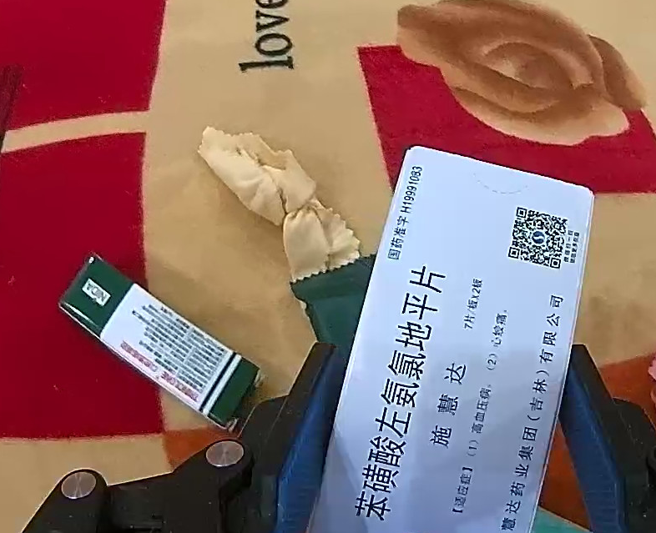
which nearer the surface at (448, 48) vs the surface at (31, 137) ... The surface at (31, 137).
the surface at (128, 233) vs the surface at (451, 491) nearer camera ... The surface at (451, 491).
3D distance between the surface at (397, 110) and the surface at (128, 233) ... 13 cm.
depth of the surface at (28, 61) ... 22 cm.
the surface at (253, 97) depth value ... 22 cm.
depth to the surface at (397, 110) ... 22 cm.
point-to-point distance the surface at (451, 491)–the surface at (448, 48) ... 22 cm.
the surface at (253, 97) to the surface at (31, 137) straight line ... 11 cm.
